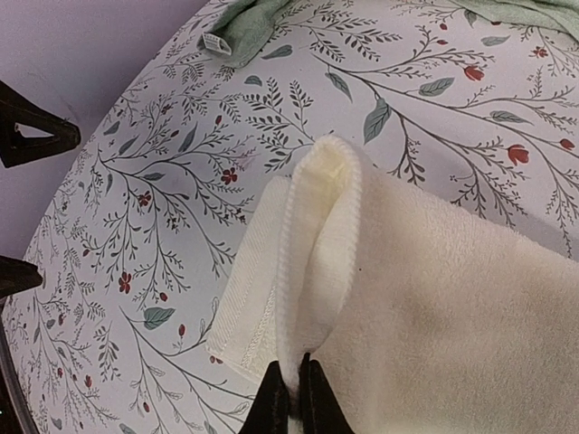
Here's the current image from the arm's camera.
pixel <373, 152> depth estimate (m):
0.192
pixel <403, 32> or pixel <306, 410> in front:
pixel <306, 410>
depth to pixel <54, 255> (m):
0.290
